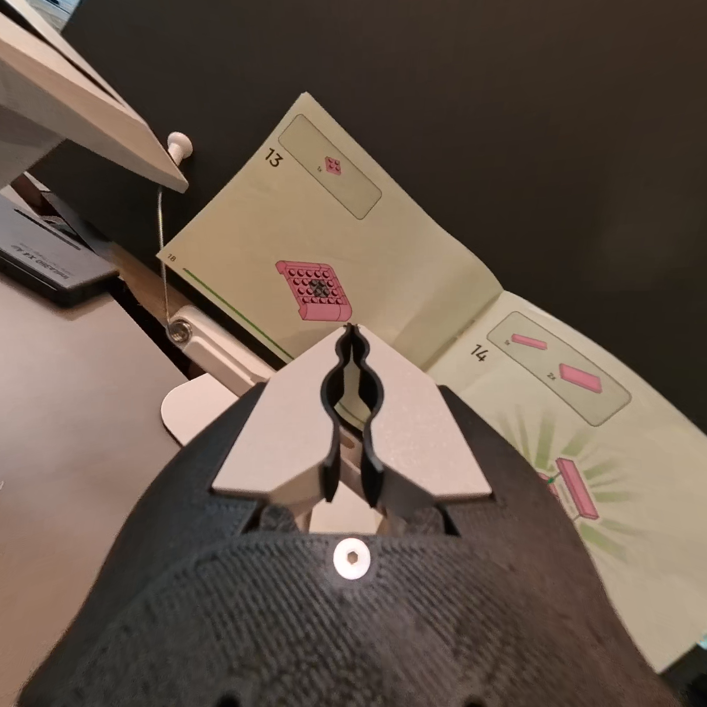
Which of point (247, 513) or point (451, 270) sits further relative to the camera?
point (451, 270)

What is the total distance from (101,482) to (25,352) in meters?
0.118

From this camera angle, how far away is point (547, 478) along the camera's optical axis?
0.135 m

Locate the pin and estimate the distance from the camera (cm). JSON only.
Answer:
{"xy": [179, 143], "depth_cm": 13.8}

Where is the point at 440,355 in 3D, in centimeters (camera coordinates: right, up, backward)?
(4.3, -0.1, -14.6)

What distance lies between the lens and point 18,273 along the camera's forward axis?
9.57 inches

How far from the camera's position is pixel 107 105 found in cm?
10.6

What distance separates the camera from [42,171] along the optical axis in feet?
0.492

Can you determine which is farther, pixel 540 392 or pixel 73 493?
pixel 73 493

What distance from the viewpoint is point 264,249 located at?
0.143 metres

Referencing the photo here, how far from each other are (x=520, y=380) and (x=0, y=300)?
1.229 feet

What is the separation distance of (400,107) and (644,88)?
0.324 feet

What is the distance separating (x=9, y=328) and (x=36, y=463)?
114 mm

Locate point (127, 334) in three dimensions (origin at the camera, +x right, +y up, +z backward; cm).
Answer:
(-21.1, 1.8, -27.7)

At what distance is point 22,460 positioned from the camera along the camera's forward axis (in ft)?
0.607

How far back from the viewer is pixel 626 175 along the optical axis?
0.128 meters

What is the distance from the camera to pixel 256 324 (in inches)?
5.83

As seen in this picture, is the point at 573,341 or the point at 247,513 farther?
the point at 573,341
